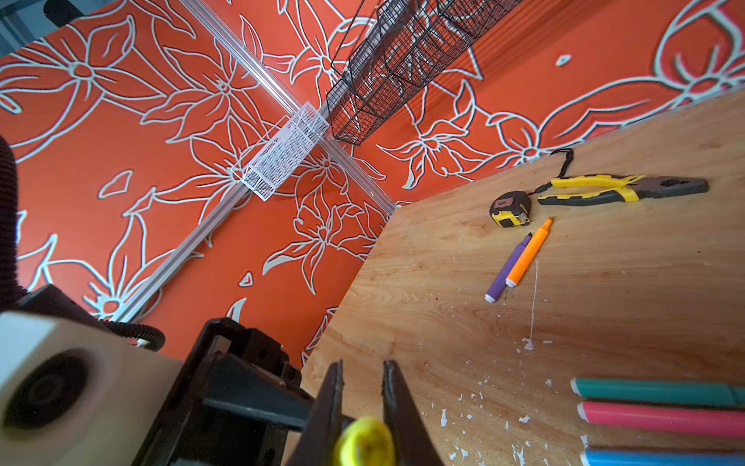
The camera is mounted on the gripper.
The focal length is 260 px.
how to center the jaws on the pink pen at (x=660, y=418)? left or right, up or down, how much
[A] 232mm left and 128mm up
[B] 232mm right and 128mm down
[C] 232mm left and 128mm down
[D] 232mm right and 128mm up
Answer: B
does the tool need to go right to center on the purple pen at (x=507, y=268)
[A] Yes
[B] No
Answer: A
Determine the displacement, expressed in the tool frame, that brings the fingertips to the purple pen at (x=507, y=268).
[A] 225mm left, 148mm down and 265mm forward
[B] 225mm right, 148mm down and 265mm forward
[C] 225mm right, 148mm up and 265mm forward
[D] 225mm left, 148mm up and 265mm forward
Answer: B
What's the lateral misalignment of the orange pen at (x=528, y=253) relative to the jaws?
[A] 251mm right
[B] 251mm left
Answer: A
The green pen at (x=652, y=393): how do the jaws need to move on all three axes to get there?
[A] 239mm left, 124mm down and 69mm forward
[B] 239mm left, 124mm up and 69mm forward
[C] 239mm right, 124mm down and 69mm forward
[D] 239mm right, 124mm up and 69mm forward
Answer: C
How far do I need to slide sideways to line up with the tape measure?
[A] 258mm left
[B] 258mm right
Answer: B
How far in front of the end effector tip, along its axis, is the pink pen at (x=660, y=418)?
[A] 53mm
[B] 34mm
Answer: A
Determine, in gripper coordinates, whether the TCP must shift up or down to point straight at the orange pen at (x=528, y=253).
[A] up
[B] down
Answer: B
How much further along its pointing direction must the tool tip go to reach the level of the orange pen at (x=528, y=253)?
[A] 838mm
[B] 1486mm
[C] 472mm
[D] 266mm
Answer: D
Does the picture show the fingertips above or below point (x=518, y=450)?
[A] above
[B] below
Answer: A
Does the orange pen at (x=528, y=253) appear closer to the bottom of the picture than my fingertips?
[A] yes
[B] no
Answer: B
